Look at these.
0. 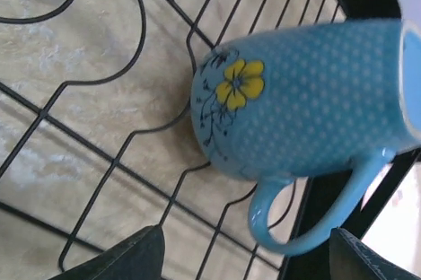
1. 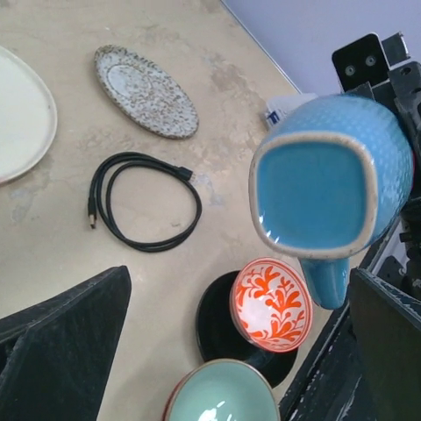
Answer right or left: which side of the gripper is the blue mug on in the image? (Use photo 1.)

right

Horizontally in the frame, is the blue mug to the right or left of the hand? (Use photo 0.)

right

